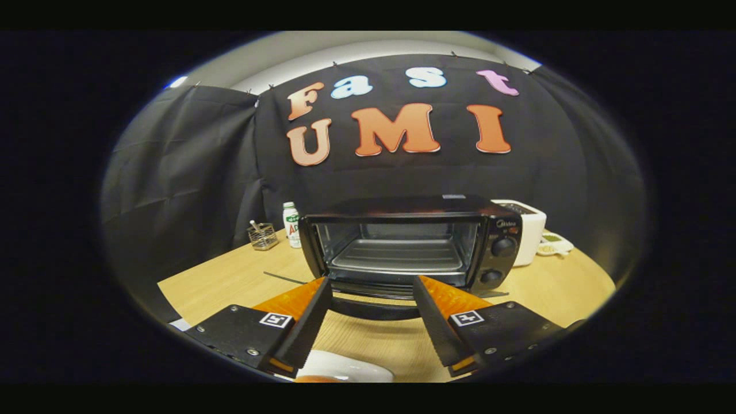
1. Please compute the straight-line distance between point 305,184 and the white bottle located at 291,224.
[A] 0.47 metres
[B] 0.16 metres
[C] 0.27 metres
A
2. Determine whether point 267,333 is located at a distance greater than 0.035 metres from the camera.
[A] No
[B] Yes
B
3. Seen from the camera, which is farther off, the white bottle located at 291,224 or the white appliance located at 529,229?
[A] the white bottle
[B] the white appliance
A
